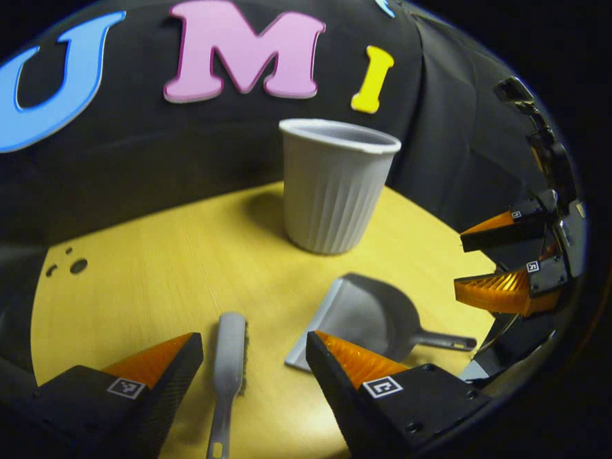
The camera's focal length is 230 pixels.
Tell me if the spot at <141, 246> is nearer to the camera than 10 cm. Yes or no?
=> No
Please tell me the depth of the spot at <115, 105> as seen from the camera. Answer in cm.
=> 19.6
does the spot at <202, 279> sit closer to the lens than the spot at <398, 226> does
Yes or no?
=> Yes
Which sits closer to the camera, the spot at <289, 404> or the spot at <278, 150>, in this frame?
=> spot at <289, 404>
Taking depth into account, what's the distance between the spot at <206, 261> and the spot at <398, 226>? Answer in cm.
=> 47.4
In this image, is the spot at <206, 261> over 90 cm away from the camera? Yes or no?
=> No
